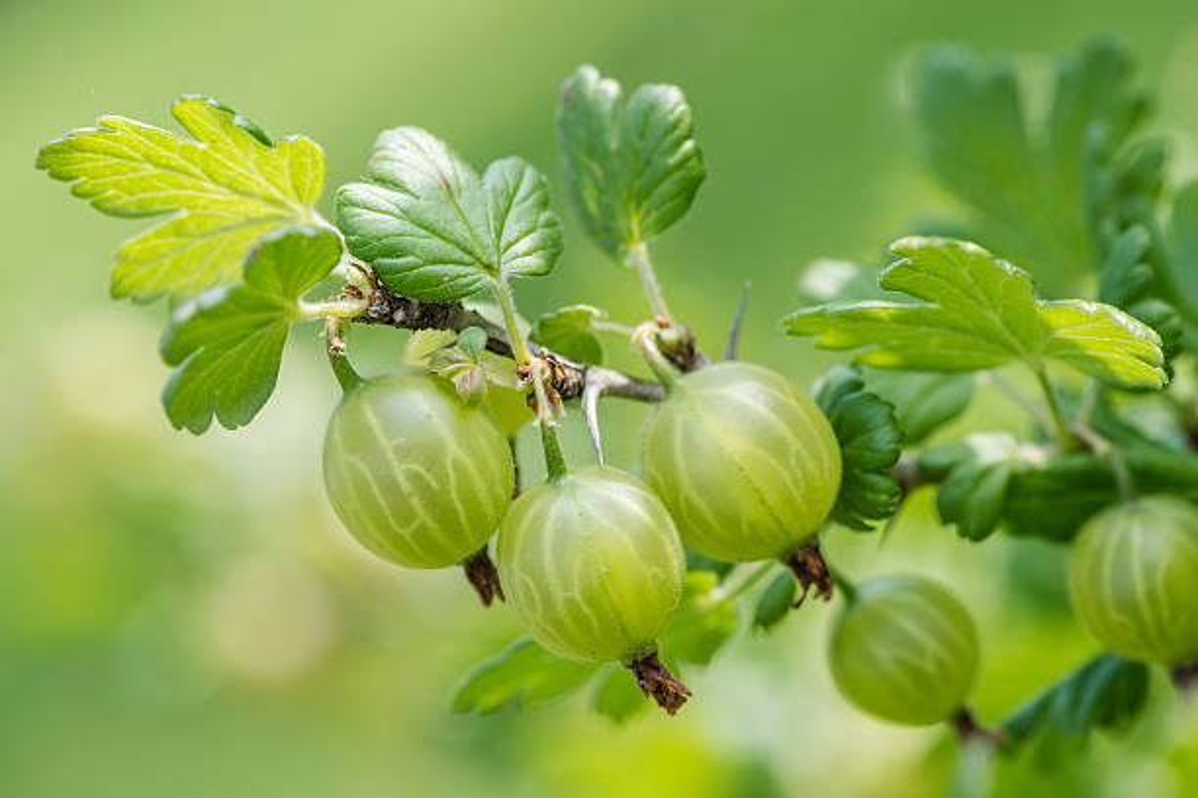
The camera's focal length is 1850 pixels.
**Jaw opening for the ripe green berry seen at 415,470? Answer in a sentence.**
It measures about 1.7 cm.

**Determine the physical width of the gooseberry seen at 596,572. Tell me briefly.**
About 1.5 cm.

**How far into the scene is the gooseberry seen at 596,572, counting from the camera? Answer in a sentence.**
I'd say 15.1 cm.

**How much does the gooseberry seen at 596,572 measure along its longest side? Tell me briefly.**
Maybe 2.2 cm.

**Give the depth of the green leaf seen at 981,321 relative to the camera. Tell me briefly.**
16.6 cm from the camera.

